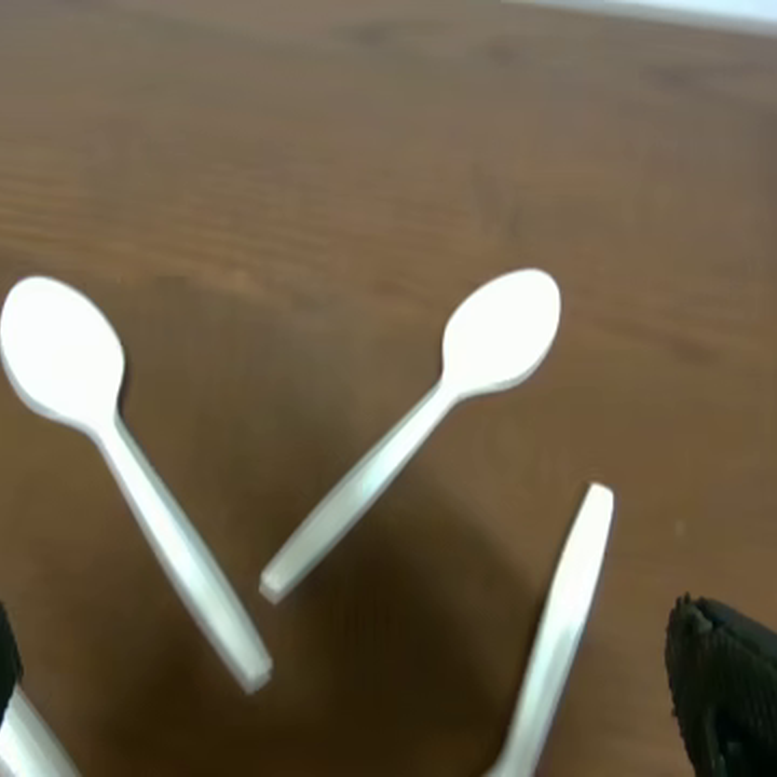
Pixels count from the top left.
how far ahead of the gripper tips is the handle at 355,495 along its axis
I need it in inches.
5.0 in
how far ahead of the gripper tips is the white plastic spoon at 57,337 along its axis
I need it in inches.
6.5 in
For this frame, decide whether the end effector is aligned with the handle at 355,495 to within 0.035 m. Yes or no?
no
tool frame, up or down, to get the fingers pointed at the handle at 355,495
down
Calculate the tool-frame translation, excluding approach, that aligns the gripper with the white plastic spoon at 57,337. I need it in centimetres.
10.0 cm to the left; 2.3 cm down
